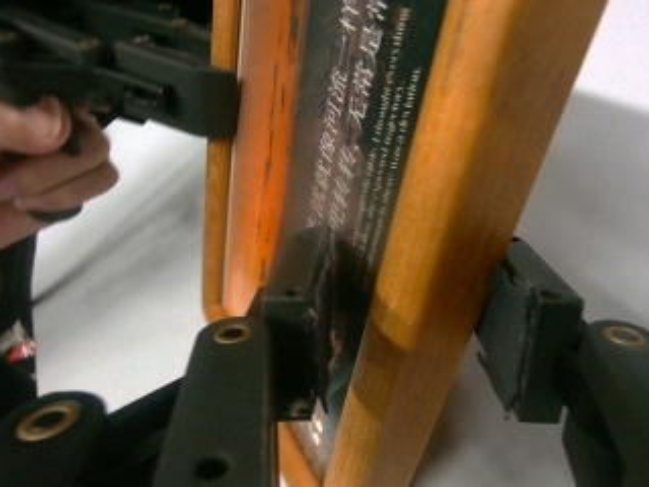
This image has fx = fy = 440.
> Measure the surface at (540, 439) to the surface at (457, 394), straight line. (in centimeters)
around 2.8 centimeters
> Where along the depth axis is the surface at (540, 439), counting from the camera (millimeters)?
around 122 millimeters
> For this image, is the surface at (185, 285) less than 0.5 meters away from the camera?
yes
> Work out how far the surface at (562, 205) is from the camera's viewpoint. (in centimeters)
around 15.6 centimeters
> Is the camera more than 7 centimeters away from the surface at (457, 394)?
yes
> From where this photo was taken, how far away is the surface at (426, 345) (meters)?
around 0.080 meters
